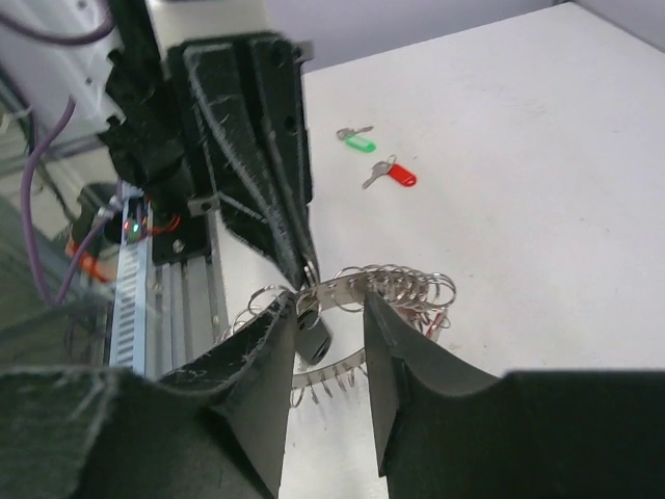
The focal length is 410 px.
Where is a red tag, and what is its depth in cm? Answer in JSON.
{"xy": [398, 172], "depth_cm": 51.7}
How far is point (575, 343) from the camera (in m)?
0.356
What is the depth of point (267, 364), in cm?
8.5
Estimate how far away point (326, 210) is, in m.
0.497
